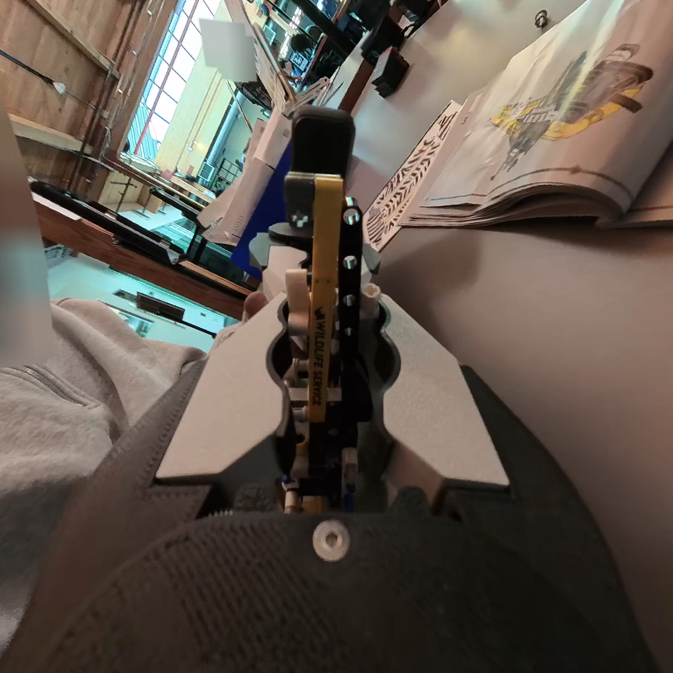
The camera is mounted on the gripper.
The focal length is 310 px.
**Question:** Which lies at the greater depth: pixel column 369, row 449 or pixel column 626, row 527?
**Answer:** Pixel column 369, row 449.

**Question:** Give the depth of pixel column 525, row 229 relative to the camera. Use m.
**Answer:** 0.166 meters.

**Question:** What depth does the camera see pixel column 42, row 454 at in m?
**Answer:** 0.228 meters.

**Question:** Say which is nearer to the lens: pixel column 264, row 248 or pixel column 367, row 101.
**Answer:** Pixel column 264, row 248.

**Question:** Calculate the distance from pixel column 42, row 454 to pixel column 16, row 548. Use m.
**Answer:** 0.057 meters.

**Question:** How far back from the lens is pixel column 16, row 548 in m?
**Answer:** 0.197 meters.

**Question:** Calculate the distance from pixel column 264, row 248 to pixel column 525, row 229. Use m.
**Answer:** 0.156 meters.

